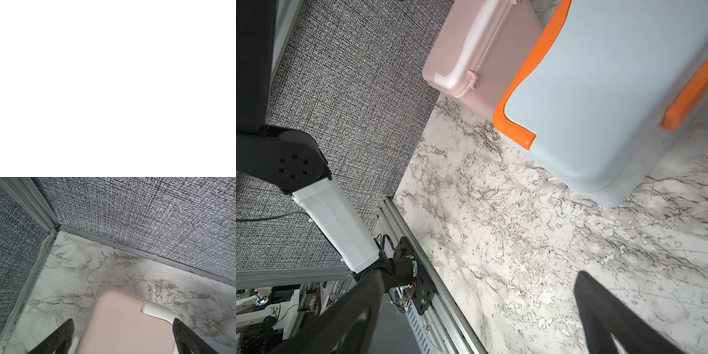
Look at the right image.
To line the tool tip up with the blue box seen at 617,92, do you move up or down in the image?
Answer:
Up.
Lateral offset direction of the orange latch seen at 690,95 relative to the TCP: left or right?
Answer:
Right.
How far do I need to slide sideways to line up with the blue box seen at 617,92? A rough figure will do. Spell it out.
Answer:
Five inches to the right.
From where this photo was taken, how far away is the orange latch seen at 690,95? A rough figure will do. Spell it out.
Answer:
Six inches.
Give me the depth of the blue box seen at 617,92. A rough figure will do. Spell it out.
Answer:
Seven inches.
